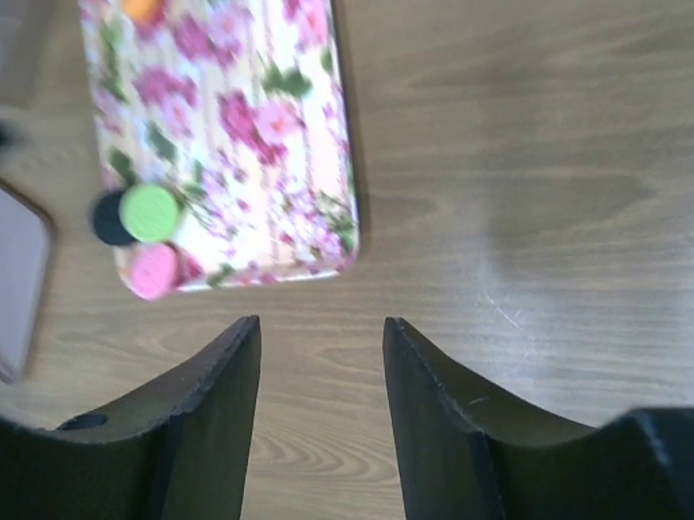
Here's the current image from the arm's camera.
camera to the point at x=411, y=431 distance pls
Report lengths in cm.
The depth is 10.7 cm.
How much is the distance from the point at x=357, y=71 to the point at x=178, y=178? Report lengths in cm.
About 16.1 cm.
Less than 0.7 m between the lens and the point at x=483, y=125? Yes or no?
Yes
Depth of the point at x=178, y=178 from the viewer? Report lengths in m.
Approximately 0.400 m.
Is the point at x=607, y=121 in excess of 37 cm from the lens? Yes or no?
No
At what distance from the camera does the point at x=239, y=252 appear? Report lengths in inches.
The camera is 15.0 in from the point at x=239, y=252.
